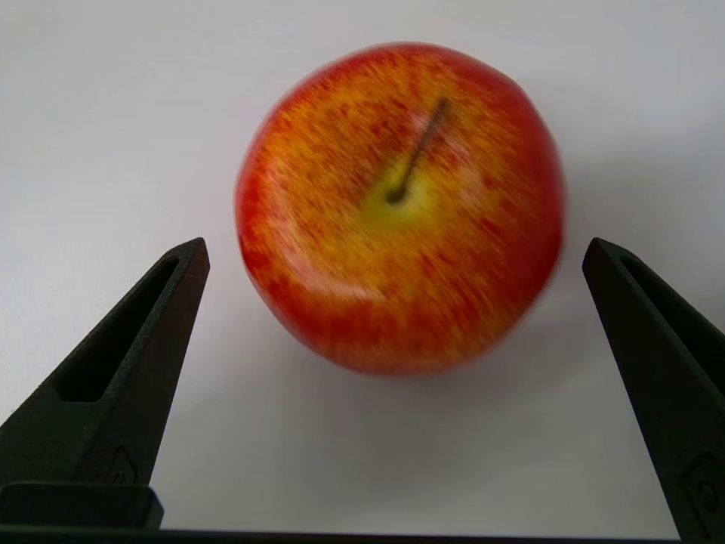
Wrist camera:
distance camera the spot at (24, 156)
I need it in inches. about 7.0 in
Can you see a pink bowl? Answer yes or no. no
